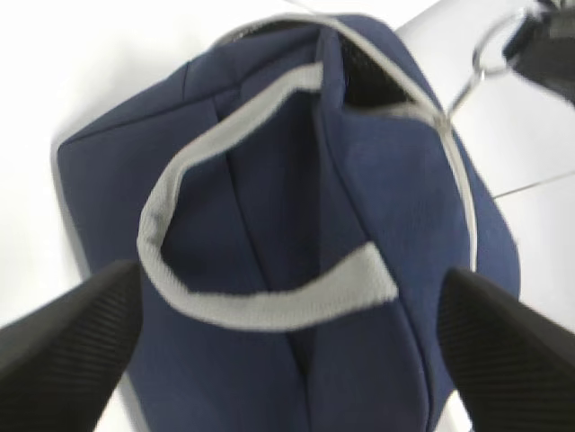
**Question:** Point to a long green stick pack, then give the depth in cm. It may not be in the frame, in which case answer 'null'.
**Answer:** null

